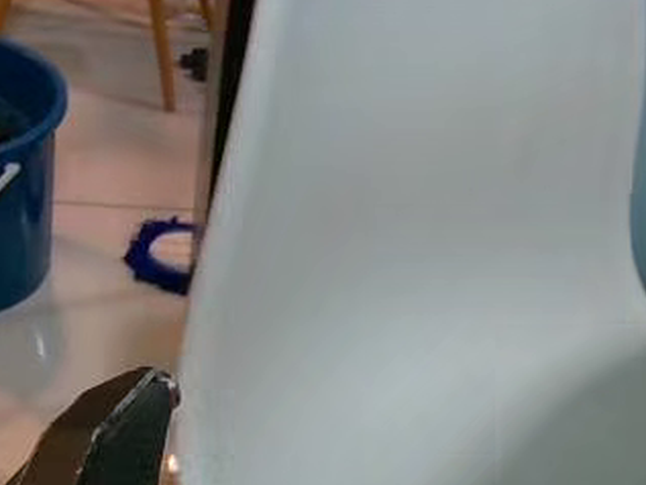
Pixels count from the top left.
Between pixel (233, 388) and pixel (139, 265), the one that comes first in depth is pixel (233, 388).
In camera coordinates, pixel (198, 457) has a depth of 0.425 metres.
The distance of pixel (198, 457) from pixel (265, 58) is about 0.203 metres.
